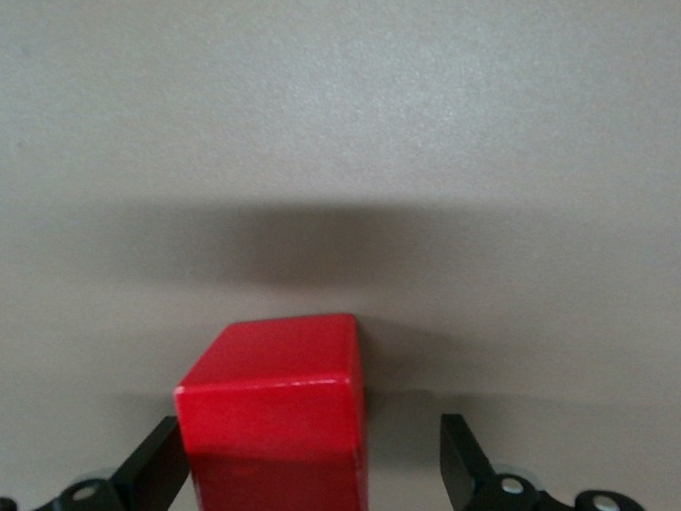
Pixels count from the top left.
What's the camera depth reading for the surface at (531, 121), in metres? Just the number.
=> 0.140
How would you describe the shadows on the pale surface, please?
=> Soft and blurry-edged
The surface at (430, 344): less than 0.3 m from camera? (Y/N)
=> Y
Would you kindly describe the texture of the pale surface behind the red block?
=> The pale surface has a fine, speckled texture.
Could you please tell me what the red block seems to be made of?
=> It seems to be made of painted wood or plastic, though the exact material is hard to tell.
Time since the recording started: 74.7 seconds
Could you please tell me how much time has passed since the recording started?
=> 74.7 seconds have passed since the recording started.
